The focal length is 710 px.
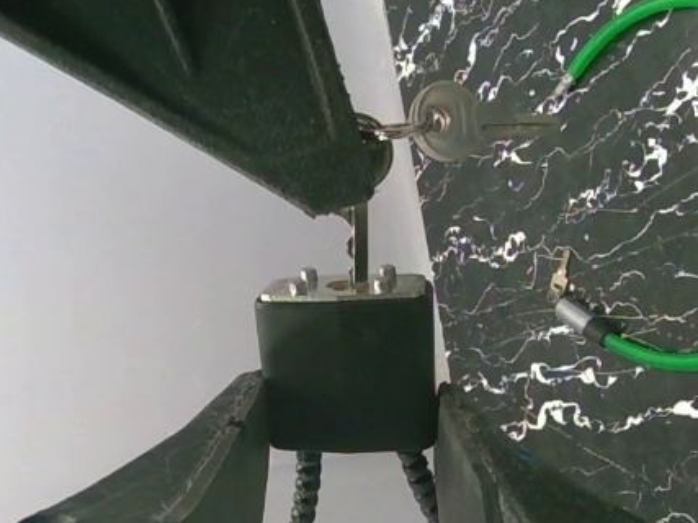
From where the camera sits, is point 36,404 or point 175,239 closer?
point 36,404

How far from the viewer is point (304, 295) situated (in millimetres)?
129

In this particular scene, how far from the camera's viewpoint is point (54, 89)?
0.806 metres

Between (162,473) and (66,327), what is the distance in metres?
0.705

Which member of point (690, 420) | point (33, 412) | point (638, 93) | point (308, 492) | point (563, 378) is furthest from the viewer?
point (33, 412)

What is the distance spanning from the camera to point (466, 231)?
796 mm

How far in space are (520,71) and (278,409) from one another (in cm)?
62.3

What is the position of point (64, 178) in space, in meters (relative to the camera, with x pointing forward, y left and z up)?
(0.783, 0.310, 0.089)

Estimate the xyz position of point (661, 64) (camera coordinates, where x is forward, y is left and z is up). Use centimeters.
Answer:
(52.6, -23.1, 14.5)

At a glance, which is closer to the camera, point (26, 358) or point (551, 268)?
point (551, 268)

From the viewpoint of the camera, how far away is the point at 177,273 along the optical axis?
0.795 meters

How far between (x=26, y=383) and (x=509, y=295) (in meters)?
0.499

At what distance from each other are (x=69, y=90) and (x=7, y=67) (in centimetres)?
6.7

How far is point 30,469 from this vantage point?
2.270 ft

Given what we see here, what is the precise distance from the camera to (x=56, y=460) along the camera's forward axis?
70.2 cm

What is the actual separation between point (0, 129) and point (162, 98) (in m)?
0.748

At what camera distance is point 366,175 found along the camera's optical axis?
0.124 m

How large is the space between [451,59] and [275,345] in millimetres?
734

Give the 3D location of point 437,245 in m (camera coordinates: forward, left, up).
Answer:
(0.865, -0.108, 0.018)

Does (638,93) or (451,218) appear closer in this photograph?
(638,93)

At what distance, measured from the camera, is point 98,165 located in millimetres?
799

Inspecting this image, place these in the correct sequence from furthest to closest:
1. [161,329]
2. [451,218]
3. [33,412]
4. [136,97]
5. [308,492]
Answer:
1. [451,218]
2. [161,329]
3. [33,412]
4. [308,492]
5. [136,97]

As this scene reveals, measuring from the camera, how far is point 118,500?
0.081 metres
